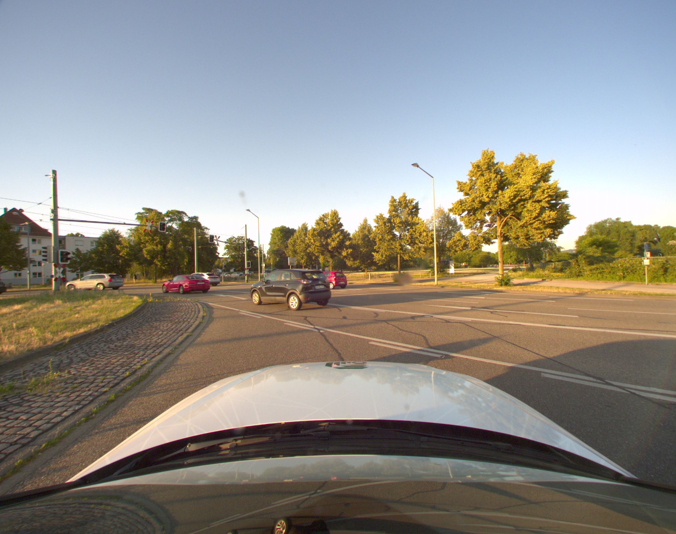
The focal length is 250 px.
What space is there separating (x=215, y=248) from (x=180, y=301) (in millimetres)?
52649

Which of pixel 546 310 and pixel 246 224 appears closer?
pixel 546 310

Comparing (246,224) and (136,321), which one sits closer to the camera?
(136,321)

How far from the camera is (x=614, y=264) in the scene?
21.3m

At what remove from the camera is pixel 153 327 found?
6463 mm

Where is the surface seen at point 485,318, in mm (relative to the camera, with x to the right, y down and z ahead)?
(4274, 1576, 7592)

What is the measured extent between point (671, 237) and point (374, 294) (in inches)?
3959

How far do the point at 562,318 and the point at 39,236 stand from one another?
3826 inches

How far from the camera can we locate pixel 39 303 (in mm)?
11537

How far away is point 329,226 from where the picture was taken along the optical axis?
33.3 m

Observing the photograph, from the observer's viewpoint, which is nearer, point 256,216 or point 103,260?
point 256,216

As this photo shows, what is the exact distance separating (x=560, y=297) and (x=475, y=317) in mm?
8422

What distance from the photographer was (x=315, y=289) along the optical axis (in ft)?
30.6

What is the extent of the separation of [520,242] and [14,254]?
59307mm

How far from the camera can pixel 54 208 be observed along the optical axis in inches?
690

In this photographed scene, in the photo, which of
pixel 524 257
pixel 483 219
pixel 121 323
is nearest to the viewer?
pixel 121 323

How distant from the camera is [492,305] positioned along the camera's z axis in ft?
33.5

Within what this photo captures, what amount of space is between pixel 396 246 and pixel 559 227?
1258cm

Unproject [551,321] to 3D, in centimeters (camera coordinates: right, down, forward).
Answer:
(588, 156, 713)

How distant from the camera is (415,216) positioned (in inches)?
1033

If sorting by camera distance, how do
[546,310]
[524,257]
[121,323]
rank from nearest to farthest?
[121,323]
[546,310]
[524,257]

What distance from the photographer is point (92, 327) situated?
6.14m

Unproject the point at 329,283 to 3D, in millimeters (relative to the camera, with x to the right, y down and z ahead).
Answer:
(-522, 694, 9790)
